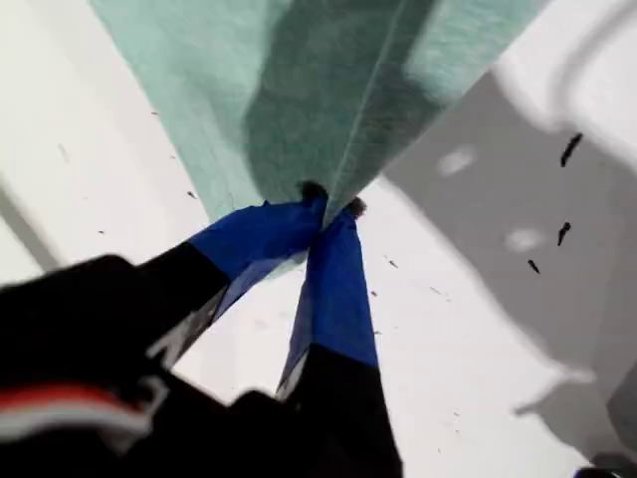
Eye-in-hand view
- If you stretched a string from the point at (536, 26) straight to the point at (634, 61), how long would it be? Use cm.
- ~2.4 centimetres
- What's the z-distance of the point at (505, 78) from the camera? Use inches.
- ~5.1 inches
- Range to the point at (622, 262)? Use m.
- ~0.145 metres
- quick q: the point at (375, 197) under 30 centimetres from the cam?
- yes
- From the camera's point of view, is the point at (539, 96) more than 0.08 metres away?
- yes
